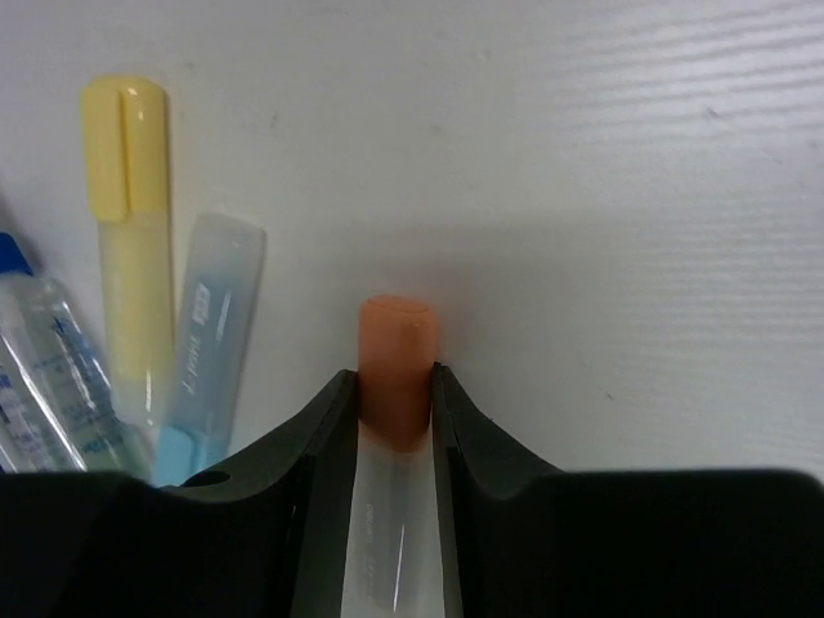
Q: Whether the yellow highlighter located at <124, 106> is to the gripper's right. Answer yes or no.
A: no
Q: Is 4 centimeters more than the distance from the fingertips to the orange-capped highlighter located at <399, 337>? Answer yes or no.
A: yes
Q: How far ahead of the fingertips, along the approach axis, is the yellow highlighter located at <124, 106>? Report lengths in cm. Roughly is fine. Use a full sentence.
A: Along the tool axis, the yellow highlighter located at <124, 106> sits beyond the tool tip by 7 centimeters.
